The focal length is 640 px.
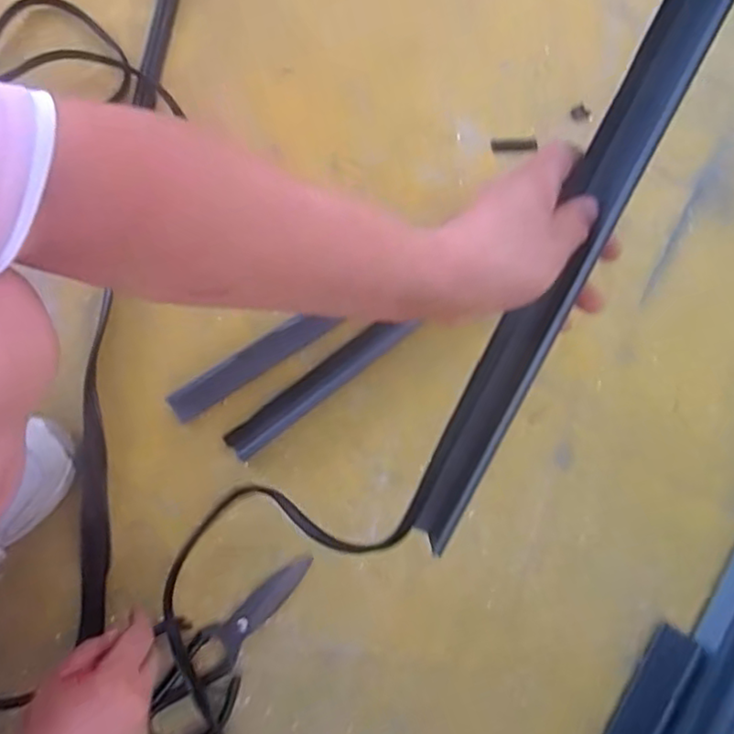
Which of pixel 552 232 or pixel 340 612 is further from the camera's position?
pixel 340 612

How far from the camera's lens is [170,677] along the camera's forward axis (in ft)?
1.953

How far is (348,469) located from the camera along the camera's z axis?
2.092 ft

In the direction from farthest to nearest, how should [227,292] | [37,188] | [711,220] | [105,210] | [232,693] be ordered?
[711,220] > [232,693] > [227,292] > [105,210] > [37,188]

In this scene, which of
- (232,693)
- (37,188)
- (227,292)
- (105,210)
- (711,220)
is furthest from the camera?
(711,220)

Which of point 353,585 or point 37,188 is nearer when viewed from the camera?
point 37,188

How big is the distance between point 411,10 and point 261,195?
1.792 ft

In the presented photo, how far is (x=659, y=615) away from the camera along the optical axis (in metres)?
0.631

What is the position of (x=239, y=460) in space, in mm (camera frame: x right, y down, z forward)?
(-124, 88, 621)

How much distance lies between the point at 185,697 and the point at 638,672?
0.409m

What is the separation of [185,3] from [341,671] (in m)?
0.725

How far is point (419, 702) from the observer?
614 mm

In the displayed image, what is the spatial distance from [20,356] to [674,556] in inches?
23.10

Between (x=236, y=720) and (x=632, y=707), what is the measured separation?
35.3 centimetres

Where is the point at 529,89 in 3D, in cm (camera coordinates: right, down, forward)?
(18.7, -32.2, 72.5)

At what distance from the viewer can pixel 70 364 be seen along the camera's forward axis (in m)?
0.617

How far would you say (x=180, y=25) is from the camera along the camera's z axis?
686mm

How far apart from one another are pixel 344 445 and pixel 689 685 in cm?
36.8

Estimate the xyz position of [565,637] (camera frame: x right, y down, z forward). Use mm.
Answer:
(179, 245, 626)

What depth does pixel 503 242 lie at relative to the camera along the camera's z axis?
0.344 m

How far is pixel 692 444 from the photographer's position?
2.132 ft

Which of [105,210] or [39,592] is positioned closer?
[105,210]

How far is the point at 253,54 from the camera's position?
0.703 m
